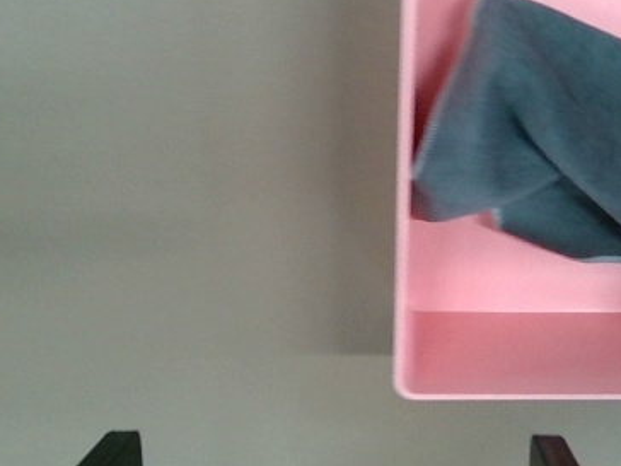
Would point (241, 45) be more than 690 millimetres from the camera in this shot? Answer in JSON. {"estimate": false}
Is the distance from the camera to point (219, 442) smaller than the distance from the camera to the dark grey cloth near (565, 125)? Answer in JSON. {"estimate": false}
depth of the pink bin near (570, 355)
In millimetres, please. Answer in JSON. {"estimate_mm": 463}
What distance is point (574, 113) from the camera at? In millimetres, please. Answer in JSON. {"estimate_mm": 433}
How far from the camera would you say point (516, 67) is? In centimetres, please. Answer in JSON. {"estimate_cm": 41.0}
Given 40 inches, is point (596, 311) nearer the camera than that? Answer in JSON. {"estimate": true}
